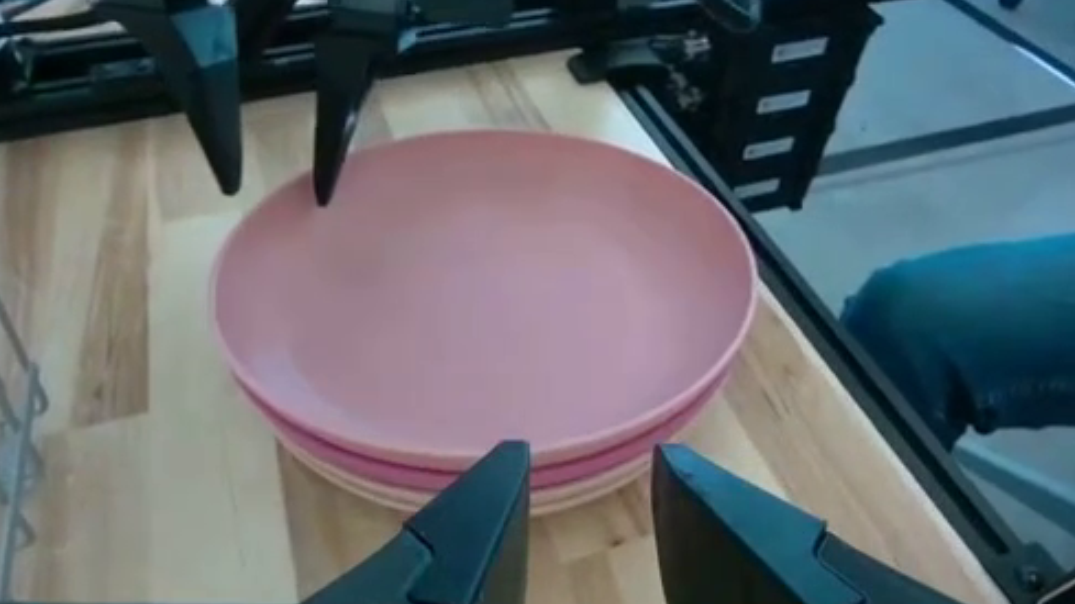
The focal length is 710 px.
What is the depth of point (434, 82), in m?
0.439
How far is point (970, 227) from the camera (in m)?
1.509
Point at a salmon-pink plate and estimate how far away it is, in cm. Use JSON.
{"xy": [508, 295], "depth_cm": 29.8}
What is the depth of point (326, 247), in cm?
29.5
